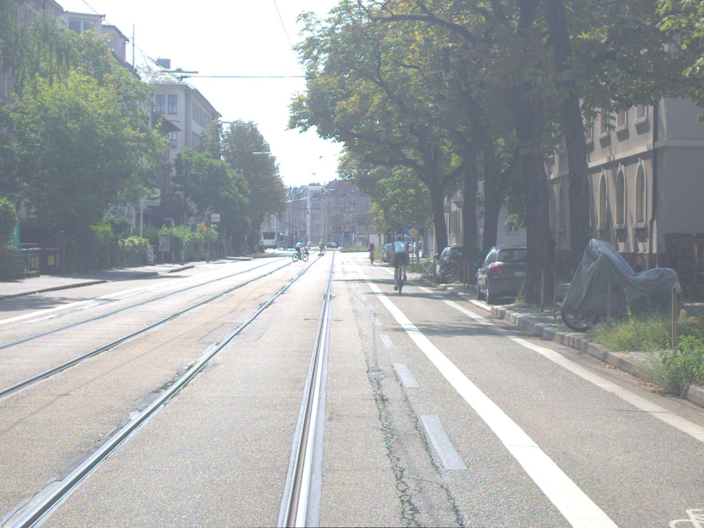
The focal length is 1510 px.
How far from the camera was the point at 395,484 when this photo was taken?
9654 mm

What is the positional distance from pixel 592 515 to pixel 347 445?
3.18 meters

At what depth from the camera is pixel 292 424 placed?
12.8 m

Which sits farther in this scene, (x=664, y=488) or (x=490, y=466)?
(x=490, y=466)

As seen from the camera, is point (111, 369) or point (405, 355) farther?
point (405, 355)

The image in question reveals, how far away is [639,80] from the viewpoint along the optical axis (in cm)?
3572

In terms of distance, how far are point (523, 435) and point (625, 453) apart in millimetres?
1081

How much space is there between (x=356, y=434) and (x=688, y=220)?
97.4 ft

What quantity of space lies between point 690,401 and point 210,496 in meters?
8.03

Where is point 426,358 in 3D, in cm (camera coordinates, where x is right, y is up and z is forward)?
(100, -127, 2032)

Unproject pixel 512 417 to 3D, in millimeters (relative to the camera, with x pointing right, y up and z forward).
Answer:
(1425, -1359, 13406)

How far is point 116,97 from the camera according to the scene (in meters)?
67.1

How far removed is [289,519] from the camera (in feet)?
27.6

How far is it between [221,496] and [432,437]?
3.10 meters

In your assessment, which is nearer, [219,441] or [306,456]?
[306,456]

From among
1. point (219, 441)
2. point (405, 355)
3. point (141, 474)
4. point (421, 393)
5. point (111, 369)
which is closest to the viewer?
point (141, 474)

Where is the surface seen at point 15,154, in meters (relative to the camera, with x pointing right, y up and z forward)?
(-14.94, 4.84, 66.94)

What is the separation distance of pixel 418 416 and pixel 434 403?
114 centimetres

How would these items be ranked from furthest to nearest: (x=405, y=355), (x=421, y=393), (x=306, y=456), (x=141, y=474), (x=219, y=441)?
(x=405, y=355) → (x=421, y=393) → (x=219, y=441) → (x=306, y=456) → (x=141, y=474)

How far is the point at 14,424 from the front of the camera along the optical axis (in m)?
12.5

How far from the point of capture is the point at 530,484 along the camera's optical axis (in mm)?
9701

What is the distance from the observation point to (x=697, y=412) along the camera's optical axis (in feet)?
48.4

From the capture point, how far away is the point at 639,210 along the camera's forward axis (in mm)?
45544
